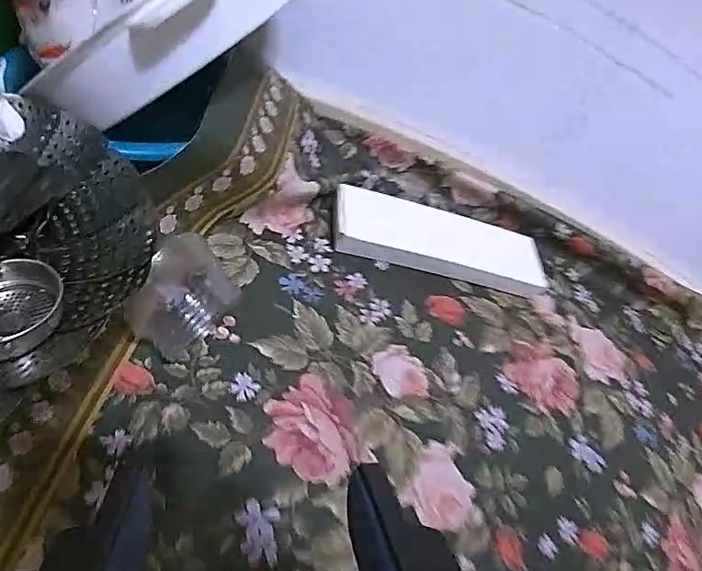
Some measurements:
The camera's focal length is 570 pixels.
Answer this for the image: the surface at x=28, y=448 closer to the camera than the floral tablecloth at pixel x=571, y=461?

yes

Is the gap between the camera and the spot at pixel x=196, y=12 smaller than 12 cm?

no

How far back from the lens is the flat white box at pixel x=439, y=243 in cm?

~40.6 cm

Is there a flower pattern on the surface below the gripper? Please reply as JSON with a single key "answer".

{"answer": "yes"}

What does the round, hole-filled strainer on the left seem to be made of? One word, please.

Metal

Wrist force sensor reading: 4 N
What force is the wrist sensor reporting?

The wrist force sensor reads 4 N.

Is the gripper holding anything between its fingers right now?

No, it's empty.

